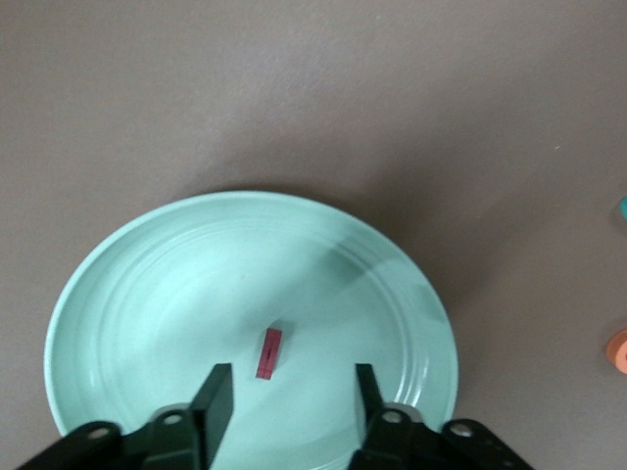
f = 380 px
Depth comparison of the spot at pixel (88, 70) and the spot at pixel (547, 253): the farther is the spot at pixel (547, 253).
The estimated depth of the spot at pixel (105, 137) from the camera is 17.6 cm.
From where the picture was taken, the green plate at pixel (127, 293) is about 18.4 cm away.
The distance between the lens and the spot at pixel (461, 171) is 18.6 cm.
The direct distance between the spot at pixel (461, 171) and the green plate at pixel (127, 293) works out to 17.4 cm.
